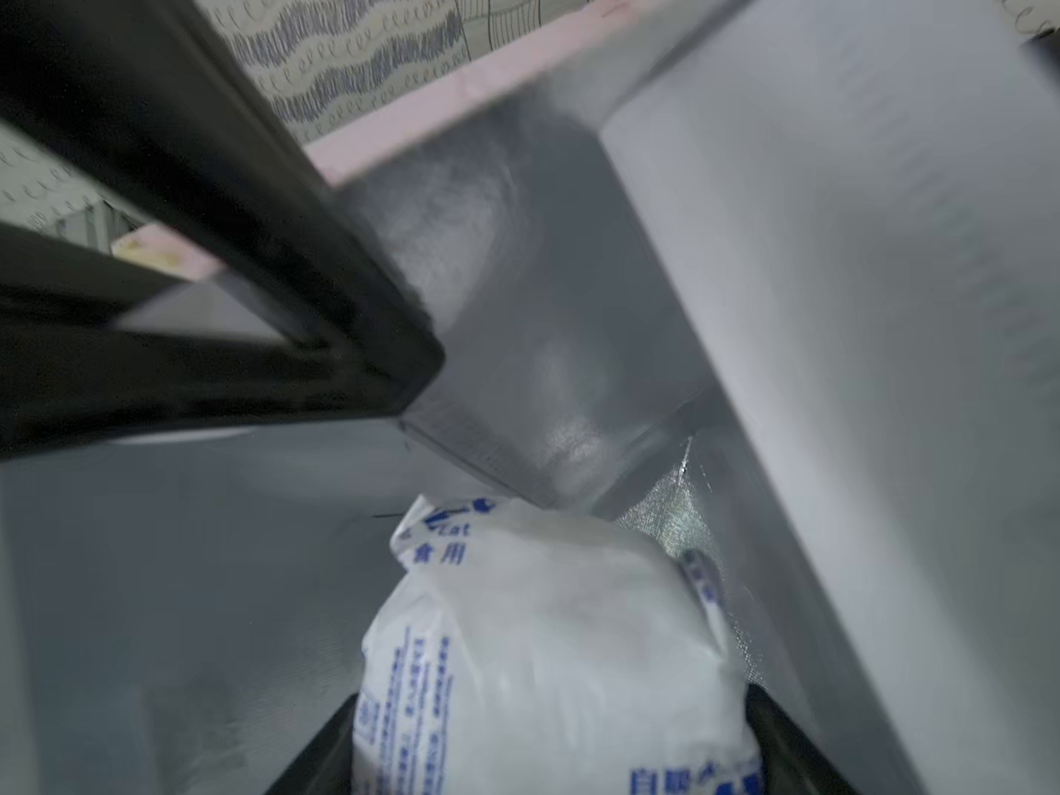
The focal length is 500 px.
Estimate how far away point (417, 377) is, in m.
0.081
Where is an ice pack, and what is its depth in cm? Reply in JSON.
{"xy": [553, 691], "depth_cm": 6.7}
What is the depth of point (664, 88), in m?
0.077
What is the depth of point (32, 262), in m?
0.063
